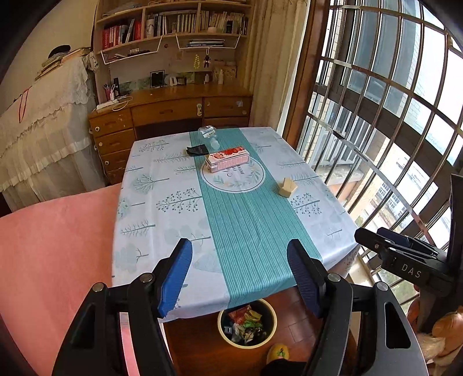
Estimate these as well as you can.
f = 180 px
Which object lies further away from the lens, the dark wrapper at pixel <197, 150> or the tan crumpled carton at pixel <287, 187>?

the dark wrapper

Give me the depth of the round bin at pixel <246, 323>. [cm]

approximately 65.5 centimeters

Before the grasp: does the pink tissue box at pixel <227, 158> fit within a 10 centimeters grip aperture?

yes

